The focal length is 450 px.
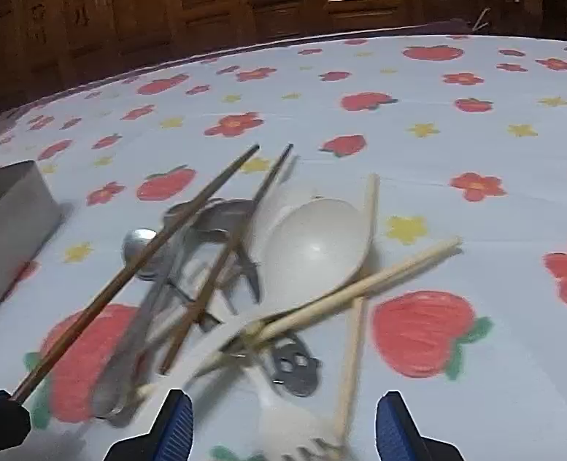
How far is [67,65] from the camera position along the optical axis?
4.809 feet

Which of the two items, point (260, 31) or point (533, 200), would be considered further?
point (260, 31)

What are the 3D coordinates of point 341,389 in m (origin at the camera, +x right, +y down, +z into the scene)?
(0.023, 0.063, 0.169)

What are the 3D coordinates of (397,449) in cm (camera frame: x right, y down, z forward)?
(2.7, 5.2, 9.6)

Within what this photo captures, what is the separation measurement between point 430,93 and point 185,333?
1.090ft

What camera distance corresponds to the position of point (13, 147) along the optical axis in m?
0.601

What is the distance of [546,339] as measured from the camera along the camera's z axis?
0.543ft

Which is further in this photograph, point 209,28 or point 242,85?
point 209,28

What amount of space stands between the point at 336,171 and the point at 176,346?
0.565ft

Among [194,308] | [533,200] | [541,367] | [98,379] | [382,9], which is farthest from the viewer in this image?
[382,9]

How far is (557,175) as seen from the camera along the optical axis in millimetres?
262

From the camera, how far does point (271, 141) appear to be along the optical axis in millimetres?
371

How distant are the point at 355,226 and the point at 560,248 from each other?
0.113 m

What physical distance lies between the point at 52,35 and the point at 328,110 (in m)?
1.518

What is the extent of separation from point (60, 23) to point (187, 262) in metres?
1.609

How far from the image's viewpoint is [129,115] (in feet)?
1.779

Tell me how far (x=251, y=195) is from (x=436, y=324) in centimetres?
16.2

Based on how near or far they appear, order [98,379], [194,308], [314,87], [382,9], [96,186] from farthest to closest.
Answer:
[382,9], [314,87], [96,186], [194,308], [98,379]

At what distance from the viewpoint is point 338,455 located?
0.144m

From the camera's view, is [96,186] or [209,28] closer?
[96,186]

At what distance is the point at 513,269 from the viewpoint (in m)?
0.203

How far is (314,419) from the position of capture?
0.157m

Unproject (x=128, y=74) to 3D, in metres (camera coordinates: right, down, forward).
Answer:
(-0.500, -0.523, 1.349)
